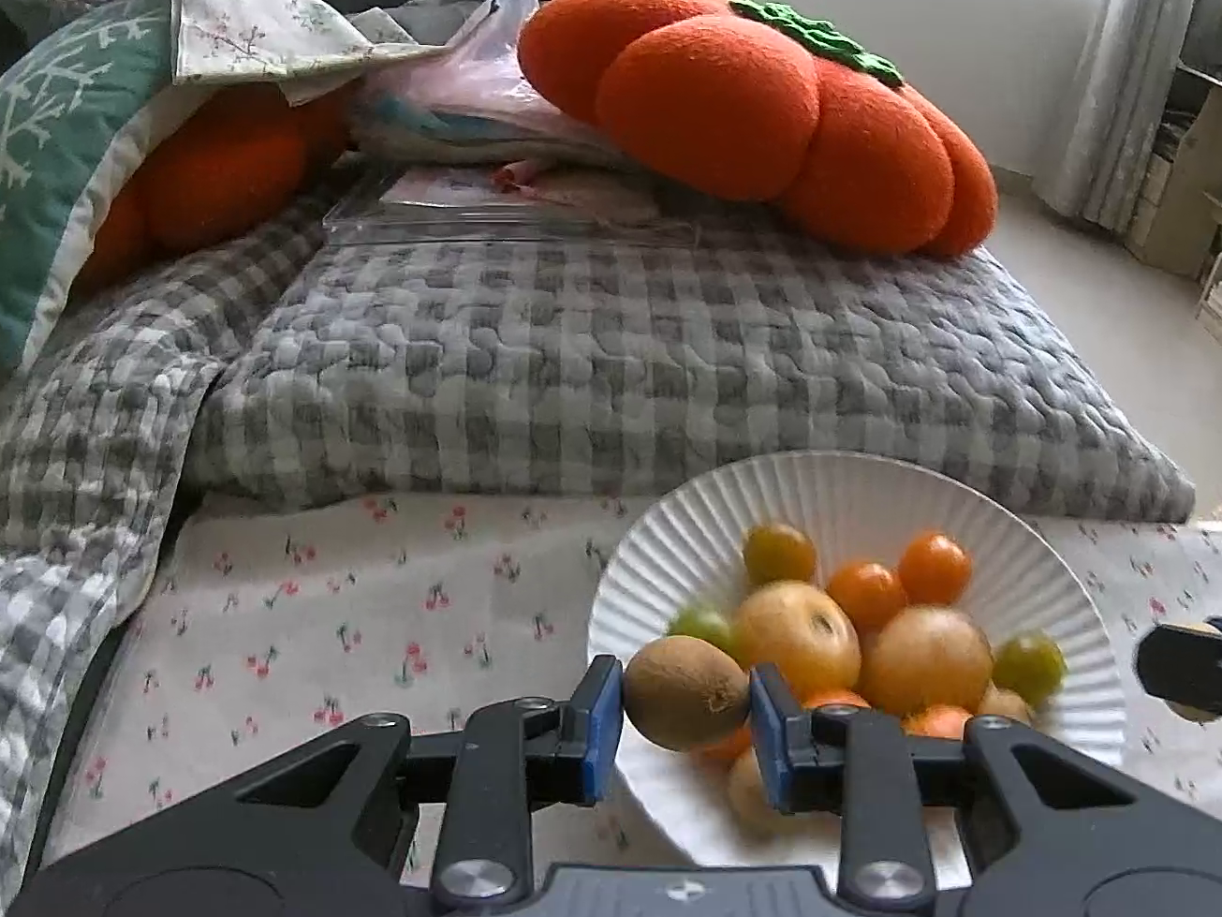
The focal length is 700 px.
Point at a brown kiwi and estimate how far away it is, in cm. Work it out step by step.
Location: (684, 690)
Opposite edges: (683, 752), (688, 636)
Apparent span = √((688 - 683)² + (752 - 636)²) = 116 px
Actual span ≈ 2.5 cm
Depth = focal length · actual span / apparent span = 700 · 2.5 / 116 = 15.1 cm
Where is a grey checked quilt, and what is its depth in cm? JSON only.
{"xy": [631, 362], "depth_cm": 33.4}
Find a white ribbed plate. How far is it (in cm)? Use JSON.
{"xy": [856, 498], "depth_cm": 31.4}
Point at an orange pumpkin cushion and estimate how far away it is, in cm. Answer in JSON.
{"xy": [762, 110], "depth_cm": 34.0}
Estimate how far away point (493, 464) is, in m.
0.332
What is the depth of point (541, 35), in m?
0.367
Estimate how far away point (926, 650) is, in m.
0.245
